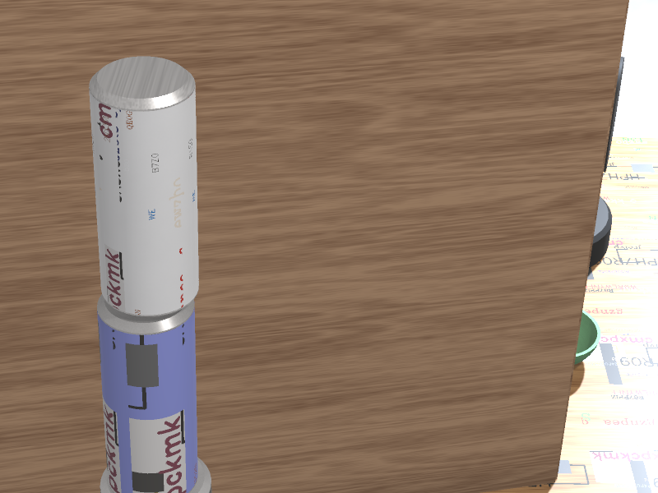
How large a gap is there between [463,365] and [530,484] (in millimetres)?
142

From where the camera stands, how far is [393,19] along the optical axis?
974mm

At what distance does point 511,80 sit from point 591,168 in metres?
0.10

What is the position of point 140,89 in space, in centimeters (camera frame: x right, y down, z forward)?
(-9.3, -7.7, 78.3)

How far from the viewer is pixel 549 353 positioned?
115.7cm

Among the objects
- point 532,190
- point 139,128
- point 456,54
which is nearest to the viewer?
point 139,128

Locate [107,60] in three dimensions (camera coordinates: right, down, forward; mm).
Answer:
(-132, -111, 946)

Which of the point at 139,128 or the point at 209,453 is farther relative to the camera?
the point at 209,453

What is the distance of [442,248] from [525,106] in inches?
4.60

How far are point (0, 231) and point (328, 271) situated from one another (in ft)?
0.72

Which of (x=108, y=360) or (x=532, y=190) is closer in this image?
(x=108, y=360)

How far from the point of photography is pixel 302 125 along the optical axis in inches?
39.44

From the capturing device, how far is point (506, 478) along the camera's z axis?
4.001ft

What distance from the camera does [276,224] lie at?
1.04m

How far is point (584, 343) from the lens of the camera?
4.486ft

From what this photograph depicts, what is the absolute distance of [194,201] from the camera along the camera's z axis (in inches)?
32.61

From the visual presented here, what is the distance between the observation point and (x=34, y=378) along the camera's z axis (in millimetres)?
1066
